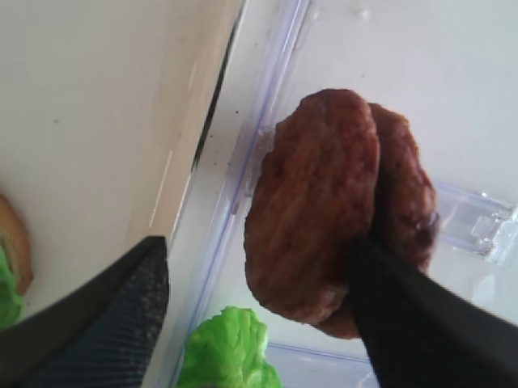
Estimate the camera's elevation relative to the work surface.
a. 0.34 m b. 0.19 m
b. 0.19 m
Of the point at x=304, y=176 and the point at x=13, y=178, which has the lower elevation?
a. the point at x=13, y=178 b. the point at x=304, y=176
a. the point at x=13, y=178
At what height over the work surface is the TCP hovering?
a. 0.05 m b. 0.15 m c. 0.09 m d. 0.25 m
c. 0.09 m
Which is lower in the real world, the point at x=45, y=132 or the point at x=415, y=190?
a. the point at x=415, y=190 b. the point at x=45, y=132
b. the point at x=45, y=132
